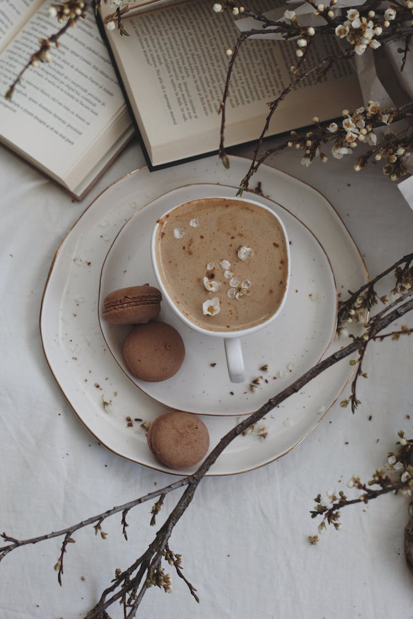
The physical width of the coffee in mug comes out to 0.10 m.
From the image, the width of the round brown macaron near 178,439 is estimated at 0.04 m.
Looking through the camera, the round brown macaron near 178,439 is about 0.58 m away.
The large white plate near 97,362 has a width of 0.24 m.
